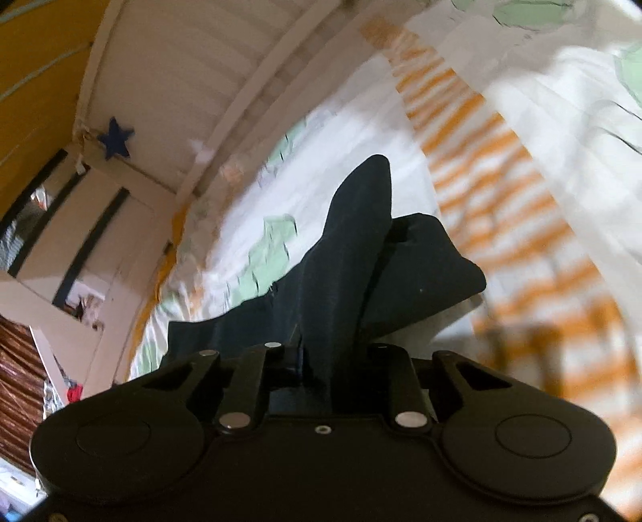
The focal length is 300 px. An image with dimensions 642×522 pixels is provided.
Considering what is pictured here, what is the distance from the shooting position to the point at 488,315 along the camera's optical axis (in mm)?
164

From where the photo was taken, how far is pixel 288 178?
625 millimetres

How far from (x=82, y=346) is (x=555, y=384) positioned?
1334 mm

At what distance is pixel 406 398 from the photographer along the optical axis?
63 millimetres

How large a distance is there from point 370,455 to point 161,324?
3.361 feet

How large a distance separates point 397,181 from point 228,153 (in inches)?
44.02

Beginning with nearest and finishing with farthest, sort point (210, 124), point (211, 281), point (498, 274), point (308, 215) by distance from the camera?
point (498, 274) < point (308, 215) < point (211, 281) < point (210, 124)

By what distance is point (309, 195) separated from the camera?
1.718 ft

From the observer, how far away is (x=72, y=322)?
2.810ft

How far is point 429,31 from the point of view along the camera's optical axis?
1.388ft

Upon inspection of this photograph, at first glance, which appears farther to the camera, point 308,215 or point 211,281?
point 211,281

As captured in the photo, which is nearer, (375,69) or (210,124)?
(375,69)

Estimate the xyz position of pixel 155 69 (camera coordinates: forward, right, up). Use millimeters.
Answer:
(903, -717, 818)

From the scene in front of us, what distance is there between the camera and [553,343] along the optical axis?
12.1cm

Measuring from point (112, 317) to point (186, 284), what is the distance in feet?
1.473

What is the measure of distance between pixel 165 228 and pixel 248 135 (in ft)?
2.085

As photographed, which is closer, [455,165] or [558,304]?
[558,304]

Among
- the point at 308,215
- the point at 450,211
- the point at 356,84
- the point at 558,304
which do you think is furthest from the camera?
the point at 356,84

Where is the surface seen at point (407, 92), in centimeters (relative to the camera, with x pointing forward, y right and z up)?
(38.0, 11.8, 25.5)

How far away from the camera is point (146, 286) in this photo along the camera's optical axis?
116.7cm

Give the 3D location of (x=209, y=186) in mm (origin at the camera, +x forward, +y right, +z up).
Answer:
(1279, -540, 364)

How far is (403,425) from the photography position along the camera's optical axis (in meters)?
0.054

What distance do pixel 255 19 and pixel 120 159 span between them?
101.7cm
